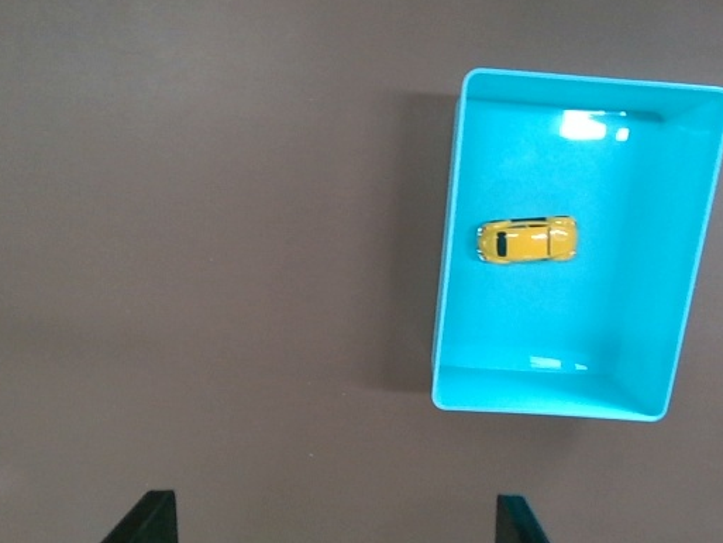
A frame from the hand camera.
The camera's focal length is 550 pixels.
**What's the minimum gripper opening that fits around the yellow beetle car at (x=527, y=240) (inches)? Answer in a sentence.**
The span of the yellow beetle car at (x=527, y=240) from edge to edge is 1.8in.

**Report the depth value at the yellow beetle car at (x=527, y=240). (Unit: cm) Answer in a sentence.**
Measured from the camera, the yellow beetle car at (x=527, y=240) is 57.3cm away.

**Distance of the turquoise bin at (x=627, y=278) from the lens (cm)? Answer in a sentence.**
The camera is separated from the turquoise bin at (x=627, y=278) by 60.9cm.

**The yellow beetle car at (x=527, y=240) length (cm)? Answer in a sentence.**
At its longest, the yellow beetle car at (x=527, y=240) measures roughly 10.5cm.

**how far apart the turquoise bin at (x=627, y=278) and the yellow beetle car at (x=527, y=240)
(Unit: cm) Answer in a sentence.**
The segment joining the turquoise bin at (x=627, y=278) and the yellow beetle car at (x=527, y=240) has a length of 13.3cm.

